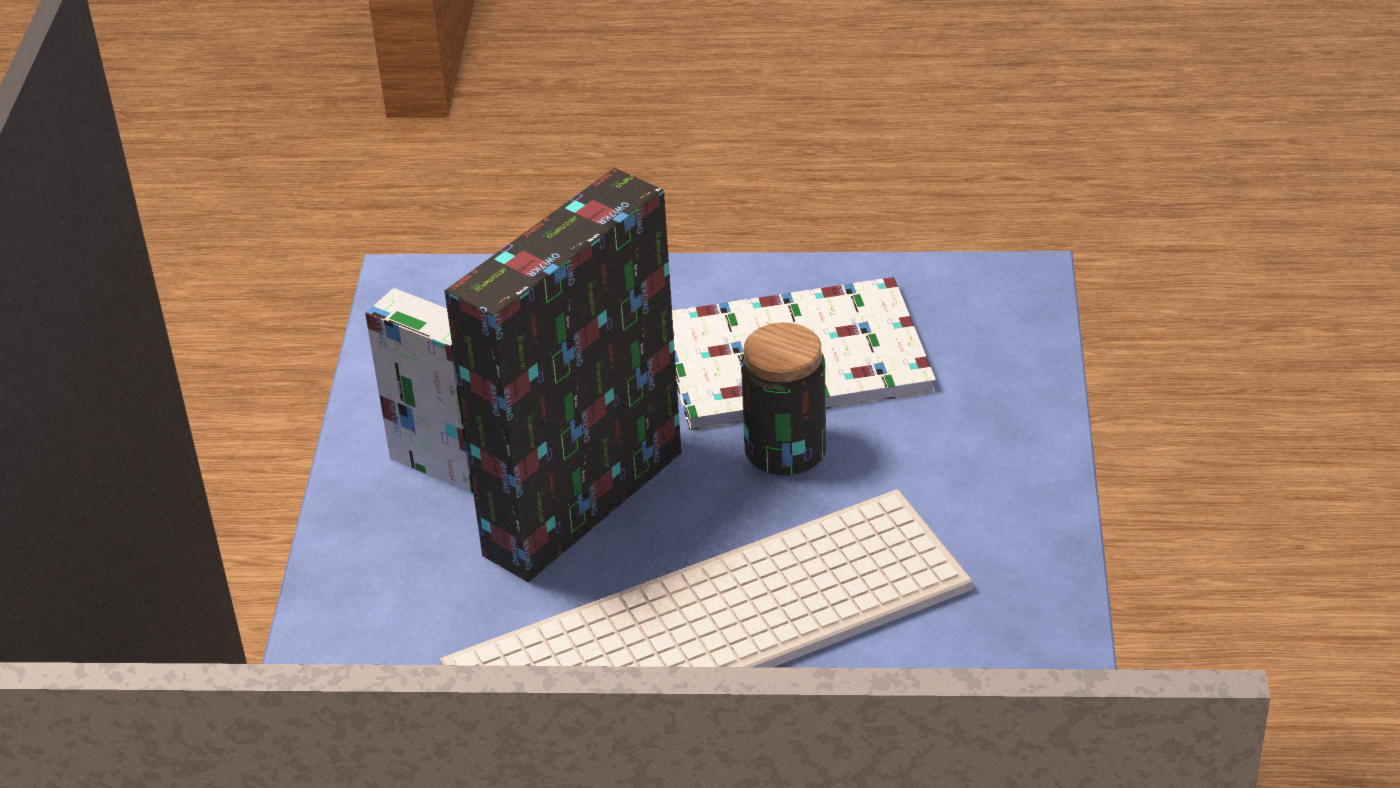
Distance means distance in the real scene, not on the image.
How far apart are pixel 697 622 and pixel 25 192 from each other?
69.8 centimetres

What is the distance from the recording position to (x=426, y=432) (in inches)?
85.80

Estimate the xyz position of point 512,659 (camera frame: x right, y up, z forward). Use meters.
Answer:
(-0.155, -0.219, 2.017)

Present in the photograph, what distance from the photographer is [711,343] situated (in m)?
2.32

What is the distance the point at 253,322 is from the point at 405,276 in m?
1.43

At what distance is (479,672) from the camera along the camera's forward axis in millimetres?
1349

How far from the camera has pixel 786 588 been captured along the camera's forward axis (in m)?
2.06

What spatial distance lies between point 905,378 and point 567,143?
77.39 inches

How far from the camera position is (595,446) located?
6.907ft

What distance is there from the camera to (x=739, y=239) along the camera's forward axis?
391.9 centimetres

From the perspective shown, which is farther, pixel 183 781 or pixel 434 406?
pixel 434 406

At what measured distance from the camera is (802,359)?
212.2 centimetres

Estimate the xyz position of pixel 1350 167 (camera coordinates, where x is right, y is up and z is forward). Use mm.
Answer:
(1062, 370, 3993)

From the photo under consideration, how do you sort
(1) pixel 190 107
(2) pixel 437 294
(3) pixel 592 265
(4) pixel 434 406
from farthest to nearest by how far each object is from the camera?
(1) pixel 190 107 → (2) pixel 437 294 → (4) pixel 434 406 → (3) pixel 592 265

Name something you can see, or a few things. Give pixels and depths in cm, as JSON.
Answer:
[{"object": "jar", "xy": [784, 398], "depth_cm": 212.9}, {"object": "keyboard", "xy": [753, 599], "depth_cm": 206.1}]

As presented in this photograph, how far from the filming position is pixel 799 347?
2.13m

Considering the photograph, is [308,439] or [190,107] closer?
[308,439]

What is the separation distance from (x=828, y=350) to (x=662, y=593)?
35.0 centimetres
